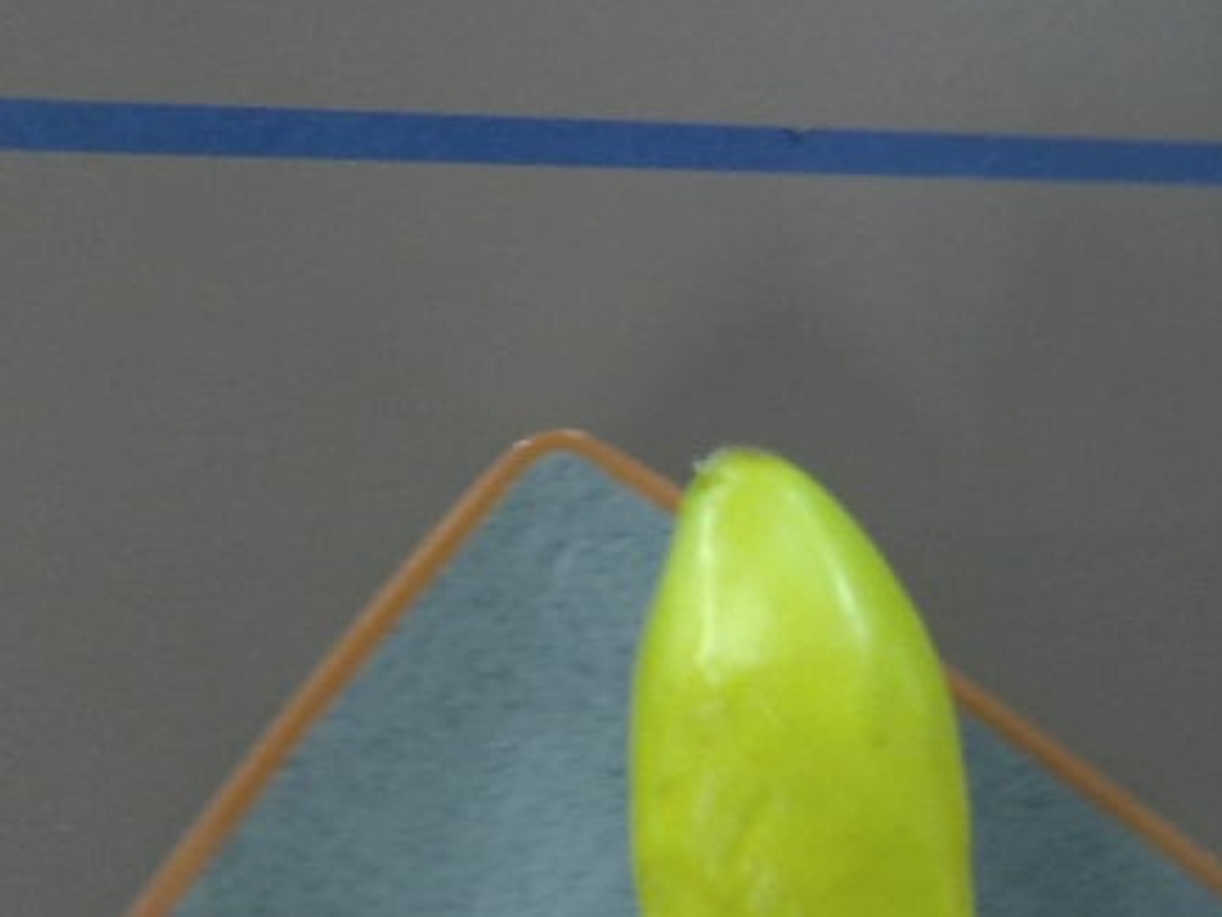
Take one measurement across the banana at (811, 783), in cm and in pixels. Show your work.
Actual size ≈ 4.1 cm
Edges: (631, 796), (961, 773)
Size in pixels = √((961 − 631)² + (796 − 773)²) = 331 px
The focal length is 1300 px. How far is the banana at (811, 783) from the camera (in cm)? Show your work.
Depth = focal length × actual size / size in pixels = 1300 × 4.1 / 331 = 16.1 cm
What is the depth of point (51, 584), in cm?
24.4
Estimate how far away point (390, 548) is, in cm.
25.5
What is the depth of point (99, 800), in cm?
24.2
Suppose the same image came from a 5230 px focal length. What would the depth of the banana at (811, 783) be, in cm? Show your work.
Depth = focal length × actual size / size in pixels = 5230 × 4.1 / 331 = 64.8 cm
